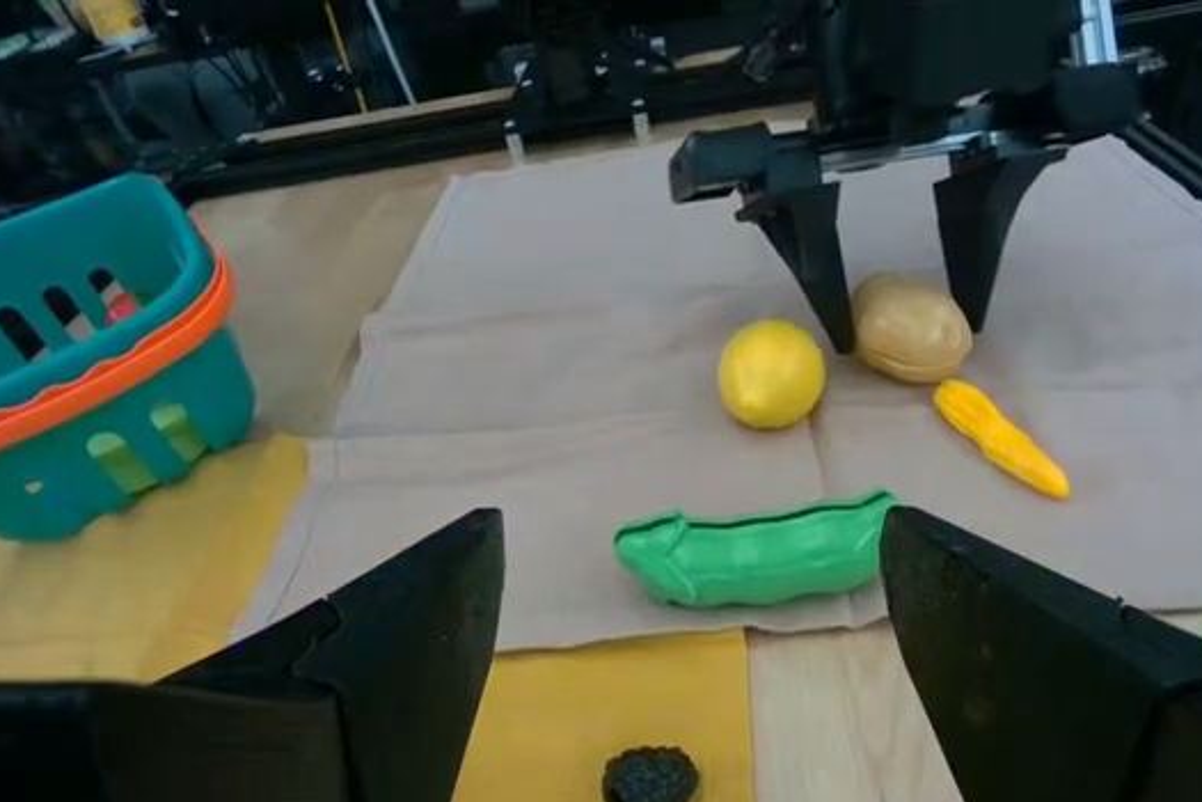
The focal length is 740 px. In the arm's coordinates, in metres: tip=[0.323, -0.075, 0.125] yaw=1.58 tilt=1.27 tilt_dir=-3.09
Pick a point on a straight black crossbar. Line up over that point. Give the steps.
Straight black crossbar: pixel (887, 147)
Where the gripper would land: below the picture
Error right in the picture ≈ 0.096 m
Error up in the picture ≈ 0.235 m
Picture right, in the arm's axes = (cos(yaw), sin(yaw)) = (cos(1.58), sin(1.58)) = (-0.009, 1.000)
Picture up, in the arm's axes = (-sin(yaw), cos(yaw)) = (-1.000, -0.009)
Move = error right · picture right + error up · picture up = 0.096 · (-0.009, 1.000) + 0.235 · (-1.000, -0.009) = (-0.236, 0.094) m
Goal = tip + move = (0.323, -0.075) + (-0.236, 0.094) = (0.087, 0.019) m
Length of the move = √((-0.236)² + 0.094²) = 0.254 m
Lined up before the move (within 0.02 m)? 0.254 ≥ 0.02, so no
